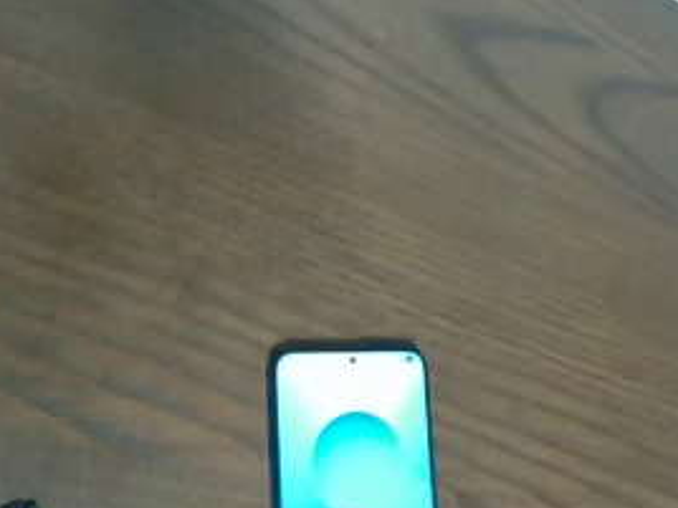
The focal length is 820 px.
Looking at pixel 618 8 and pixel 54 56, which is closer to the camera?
pixel 54 56

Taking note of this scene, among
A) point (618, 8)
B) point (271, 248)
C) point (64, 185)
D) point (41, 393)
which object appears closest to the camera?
point (41, 393)

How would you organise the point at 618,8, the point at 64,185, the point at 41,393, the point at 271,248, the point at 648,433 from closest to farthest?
the point at 41,393 → the point at 64,185 → the point at 271,248 → the point at 648,433 → the point at 618,8

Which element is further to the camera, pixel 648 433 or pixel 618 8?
pixel 618 8

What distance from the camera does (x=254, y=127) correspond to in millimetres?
378

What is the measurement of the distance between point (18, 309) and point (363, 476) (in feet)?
0.507

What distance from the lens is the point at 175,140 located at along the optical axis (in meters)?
0.361

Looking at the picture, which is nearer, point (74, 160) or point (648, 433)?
point (74, 160)

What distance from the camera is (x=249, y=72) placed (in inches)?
15.13

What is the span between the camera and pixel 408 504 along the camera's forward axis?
357mm

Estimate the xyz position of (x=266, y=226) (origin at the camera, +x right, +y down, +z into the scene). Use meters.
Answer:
(-0.032, -0.012, 0.370)

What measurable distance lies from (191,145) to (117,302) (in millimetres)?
77

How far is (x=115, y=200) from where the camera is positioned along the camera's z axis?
1.128 feet

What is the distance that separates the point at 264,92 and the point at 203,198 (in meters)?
0.062

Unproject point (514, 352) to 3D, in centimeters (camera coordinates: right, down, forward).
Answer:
(8.9, 5.0, 41.1)

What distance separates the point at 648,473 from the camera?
0.431 metres

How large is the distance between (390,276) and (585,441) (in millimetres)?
137

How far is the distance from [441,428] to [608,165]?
0.634 feet

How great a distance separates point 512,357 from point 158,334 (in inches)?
6.96

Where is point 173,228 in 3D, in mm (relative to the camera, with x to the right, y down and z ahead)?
(-69, -10, 351)

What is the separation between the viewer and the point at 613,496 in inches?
16.43

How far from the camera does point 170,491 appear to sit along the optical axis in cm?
32.6

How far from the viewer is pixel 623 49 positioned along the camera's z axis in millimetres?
499
